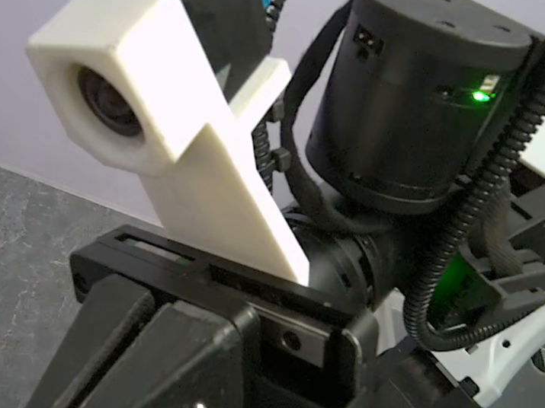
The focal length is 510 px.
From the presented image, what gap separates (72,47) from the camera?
8.7 cm

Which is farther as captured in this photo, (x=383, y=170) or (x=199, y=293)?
(x=383, y=170)

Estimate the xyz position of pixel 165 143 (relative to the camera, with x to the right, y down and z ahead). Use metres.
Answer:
(-0.021, -0.010, 0.096)

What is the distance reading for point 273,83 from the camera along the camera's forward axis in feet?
0.419

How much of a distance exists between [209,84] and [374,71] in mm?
64

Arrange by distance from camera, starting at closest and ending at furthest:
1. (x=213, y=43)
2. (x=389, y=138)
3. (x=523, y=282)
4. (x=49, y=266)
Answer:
(x=213, y=43), (x=389, y=138), (x=523, y=282), (x=49, y=266)

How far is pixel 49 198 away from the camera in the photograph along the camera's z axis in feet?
2.106

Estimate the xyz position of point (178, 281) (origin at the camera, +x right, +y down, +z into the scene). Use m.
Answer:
(-0.025, 0.019, 0.130)

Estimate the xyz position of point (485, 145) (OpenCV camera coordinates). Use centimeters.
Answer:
(6.4, -1.6, 17.4)

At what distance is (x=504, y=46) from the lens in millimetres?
152

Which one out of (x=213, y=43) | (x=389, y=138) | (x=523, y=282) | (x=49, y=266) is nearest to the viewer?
(x=213, y=43)

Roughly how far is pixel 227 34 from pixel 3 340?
1.443 feet

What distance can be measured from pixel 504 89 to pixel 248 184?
88mm

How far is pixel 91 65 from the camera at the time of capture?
8.8 cm

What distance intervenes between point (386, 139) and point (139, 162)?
0.271ft

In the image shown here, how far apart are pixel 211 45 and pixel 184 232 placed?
50mm

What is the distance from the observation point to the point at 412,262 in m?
0.195

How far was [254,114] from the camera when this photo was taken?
12.2 cm

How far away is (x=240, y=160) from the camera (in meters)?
0.114

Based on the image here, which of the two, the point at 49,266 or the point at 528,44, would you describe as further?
the point at 49,266

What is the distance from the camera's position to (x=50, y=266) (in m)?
0.545

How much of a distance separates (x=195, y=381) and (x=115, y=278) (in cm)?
4.1

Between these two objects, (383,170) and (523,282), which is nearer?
(383,170)
